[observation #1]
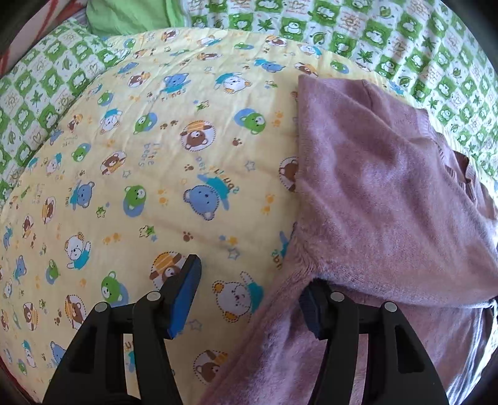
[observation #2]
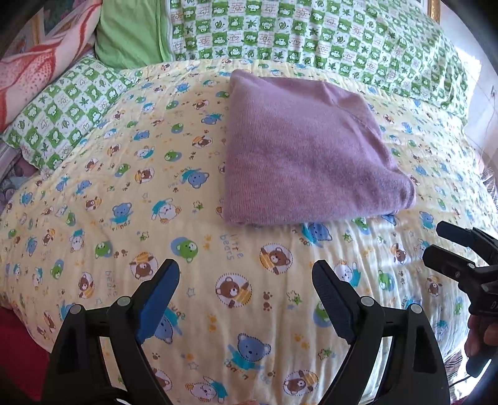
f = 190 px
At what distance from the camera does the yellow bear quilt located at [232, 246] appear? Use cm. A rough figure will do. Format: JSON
{"answer_cm": 18}

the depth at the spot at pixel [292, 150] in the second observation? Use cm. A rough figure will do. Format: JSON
{"answer_cm": 19}

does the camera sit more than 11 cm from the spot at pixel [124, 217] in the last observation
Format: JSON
{"answer": true}

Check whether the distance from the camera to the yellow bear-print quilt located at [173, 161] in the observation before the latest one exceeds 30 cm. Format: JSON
{"answer": false}

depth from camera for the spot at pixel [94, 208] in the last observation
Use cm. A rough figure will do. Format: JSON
{"answer_cm": 20}

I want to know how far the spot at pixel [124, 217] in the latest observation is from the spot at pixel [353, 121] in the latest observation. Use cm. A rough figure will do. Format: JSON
{"answer_cm": 33}

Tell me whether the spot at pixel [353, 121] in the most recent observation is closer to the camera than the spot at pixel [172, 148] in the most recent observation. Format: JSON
{"answer": true}

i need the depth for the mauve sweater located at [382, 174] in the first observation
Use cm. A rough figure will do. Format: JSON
{"answer_cm": 11}

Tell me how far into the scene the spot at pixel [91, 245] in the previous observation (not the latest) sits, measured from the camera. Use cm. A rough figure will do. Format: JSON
{"answer_cm": 12}

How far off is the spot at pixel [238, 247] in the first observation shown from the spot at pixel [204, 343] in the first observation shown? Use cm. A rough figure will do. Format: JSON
{"answer_cm": 7}

